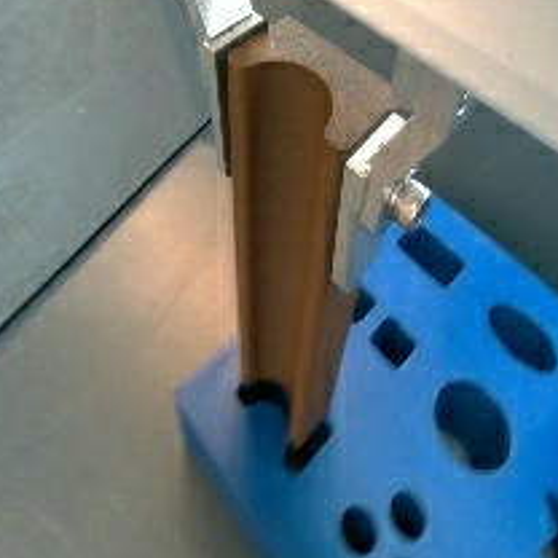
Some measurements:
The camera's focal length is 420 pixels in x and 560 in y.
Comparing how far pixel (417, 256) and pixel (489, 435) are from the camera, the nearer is pixel (489, 435).
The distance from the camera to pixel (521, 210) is 34.5 centimetres.
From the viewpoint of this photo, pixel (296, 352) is 18.9 centimetres away.
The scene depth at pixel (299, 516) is 20.7 centimetres.
